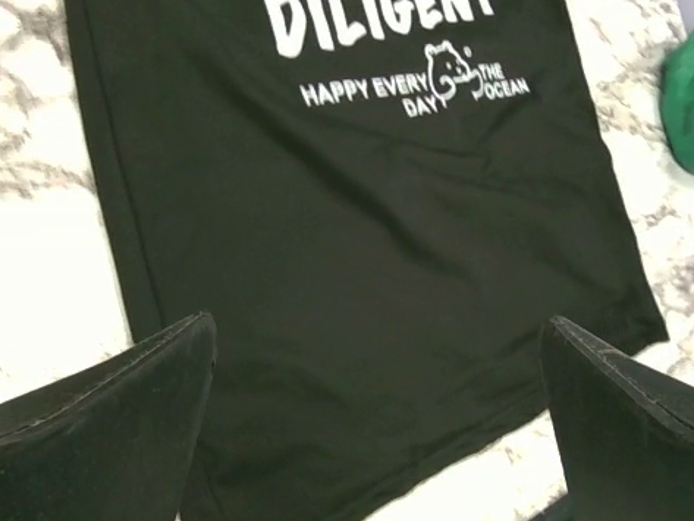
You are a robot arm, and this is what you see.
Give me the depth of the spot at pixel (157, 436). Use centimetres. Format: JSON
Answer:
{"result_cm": 11.8}
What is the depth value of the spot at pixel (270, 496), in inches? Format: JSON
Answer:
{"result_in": 13.2}
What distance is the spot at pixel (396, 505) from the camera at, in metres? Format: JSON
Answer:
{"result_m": 0.378}
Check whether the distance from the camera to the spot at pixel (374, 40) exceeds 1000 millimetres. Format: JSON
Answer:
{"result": false}
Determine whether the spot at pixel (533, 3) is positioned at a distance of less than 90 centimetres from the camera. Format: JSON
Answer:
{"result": true}
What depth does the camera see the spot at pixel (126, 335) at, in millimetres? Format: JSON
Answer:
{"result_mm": 314}
